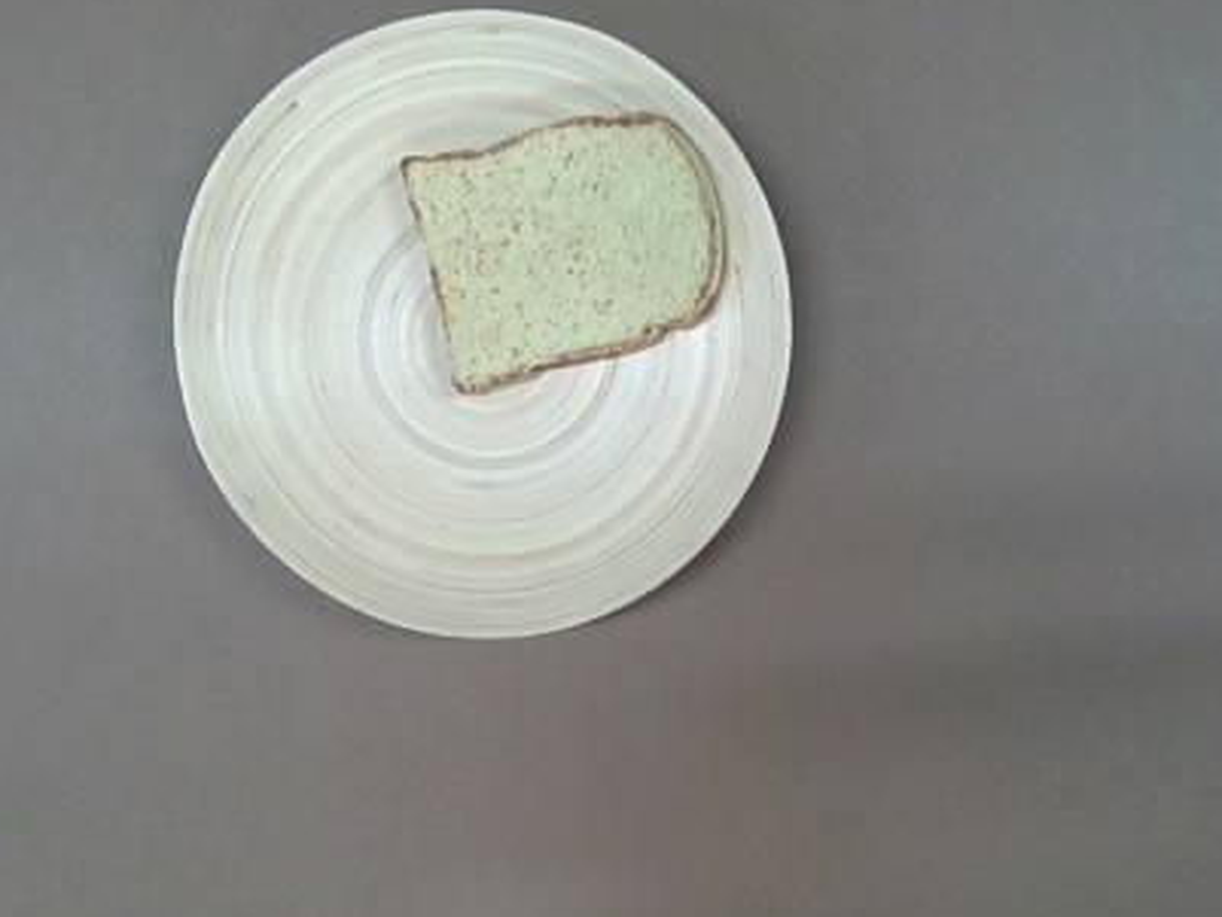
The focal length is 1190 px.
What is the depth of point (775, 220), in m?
0.601
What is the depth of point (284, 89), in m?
0.558
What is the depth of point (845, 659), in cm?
62.9
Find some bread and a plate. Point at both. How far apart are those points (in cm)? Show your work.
Bread: pixel (568, 233), depth ~ 56.9 cm
Plate: pixel (522, 507), depth ~ 61.1 cm
Offset in the image plane ~ 13.2 cm
Depth offset = 61.1 - 56.9 = 4.2 cm
Total distance = sqrt(offset in the image plane**2 + depth offset**2) = sqrt(13.2**2 + 4.2**2) = 13.9 cm
